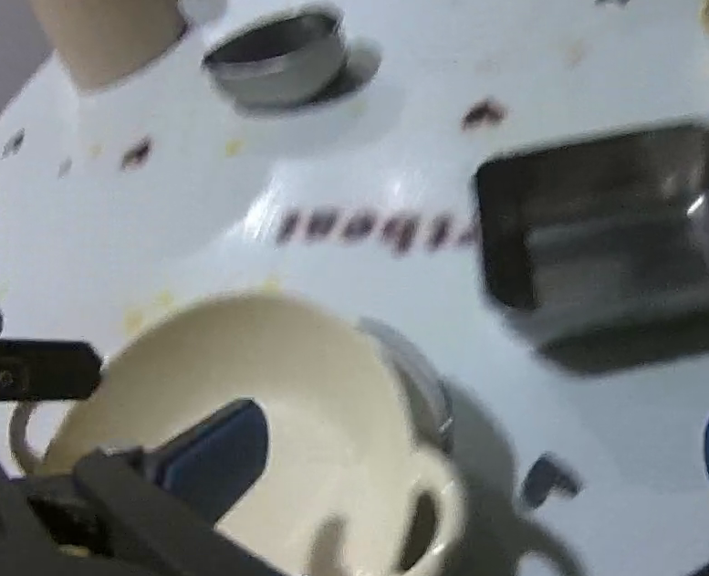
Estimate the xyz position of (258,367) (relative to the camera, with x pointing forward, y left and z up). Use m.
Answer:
(0.328, 0.047, -0.038)

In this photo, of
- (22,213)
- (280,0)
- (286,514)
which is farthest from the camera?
(280,0)

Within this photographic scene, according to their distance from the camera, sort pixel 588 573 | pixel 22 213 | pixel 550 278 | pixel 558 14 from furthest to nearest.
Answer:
pixel 22 213 > pixel 558 14 > pixel 550 278 > pixel 588 573

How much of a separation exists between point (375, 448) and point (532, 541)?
7.8cm

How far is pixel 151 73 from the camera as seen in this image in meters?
0.657

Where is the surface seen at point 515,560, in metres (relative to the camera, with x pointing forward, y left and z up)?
(0.265, -0.064, -0.116)

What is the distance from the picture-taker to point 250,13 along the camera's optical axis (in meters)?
0.670

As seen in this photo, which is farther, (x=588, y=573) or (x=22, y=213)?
(x=22, y=213)

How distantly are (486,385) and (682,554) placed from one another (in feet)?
0.408

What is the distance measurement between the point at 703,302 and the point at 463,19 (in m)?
0.353

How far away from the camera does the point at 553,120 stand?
42.0cm

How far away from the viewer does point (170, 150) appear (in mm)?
549

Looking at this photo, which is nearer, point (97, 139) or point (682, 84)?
point (682, 84)

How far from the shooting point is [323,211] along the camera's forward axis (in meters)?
0.438

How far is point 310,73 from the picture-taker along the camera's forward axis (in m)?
0.496

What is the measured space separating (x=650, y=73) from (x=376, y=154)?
0.200m

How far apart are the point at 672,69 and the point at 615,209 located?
0.483ft

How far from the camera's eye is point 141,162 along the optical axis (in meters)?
0.553

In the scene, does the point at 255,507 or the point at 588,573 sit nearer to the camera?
the point at 588,573

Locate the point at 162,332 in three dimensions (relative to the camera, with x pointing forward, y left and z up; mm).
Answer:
(327, 96, -22)

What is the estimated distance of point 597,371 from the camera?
1.000 feet

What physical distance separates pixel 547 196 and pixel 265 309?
0.532 ft

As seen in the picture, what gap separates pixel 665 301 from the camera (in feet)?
0.895
